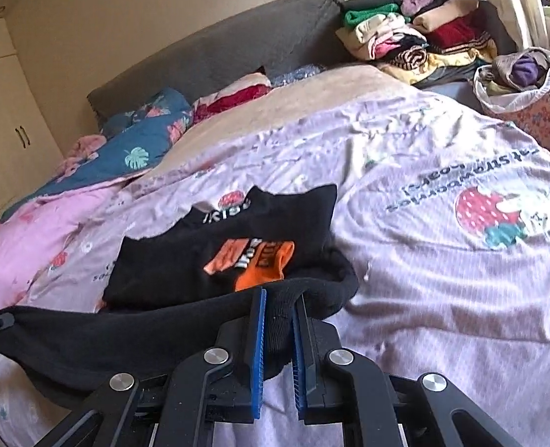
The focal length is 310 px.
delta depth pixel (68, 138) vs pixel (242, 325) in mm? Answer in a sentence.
I'd say 2289 mm.
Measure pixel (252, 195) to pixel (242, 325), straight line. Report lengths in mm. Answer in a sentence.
It's about 436 mm.
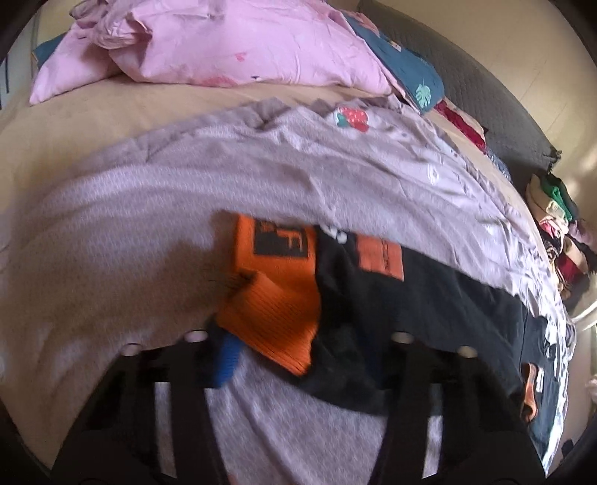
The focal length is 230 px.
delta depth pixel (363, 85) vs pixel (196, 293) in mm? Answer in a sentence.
I'd say 381 mm.
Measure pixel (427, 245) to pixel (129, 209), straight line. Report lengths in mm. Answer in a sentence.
It's about 234 mm.
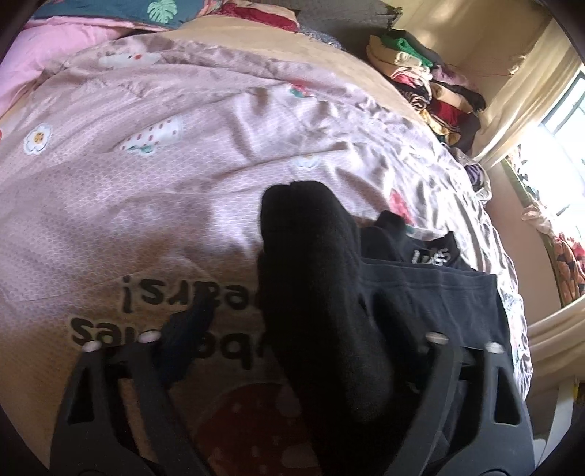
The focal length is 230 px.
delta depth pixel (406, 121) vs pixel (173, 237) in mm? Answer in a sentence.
I'd say 323 mm.
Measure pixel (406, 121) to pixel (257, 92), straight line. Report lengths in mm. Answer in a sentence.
It's about 385 mm.
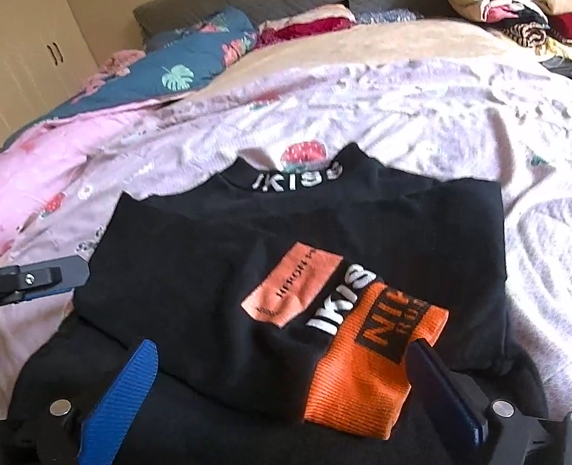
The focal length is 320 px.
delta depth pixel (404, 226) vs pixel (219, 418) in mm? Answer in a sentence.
I'd say 70 mm.
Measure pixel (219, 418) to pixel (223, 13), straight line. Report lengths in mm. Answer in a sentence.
It's about 1874 mm.
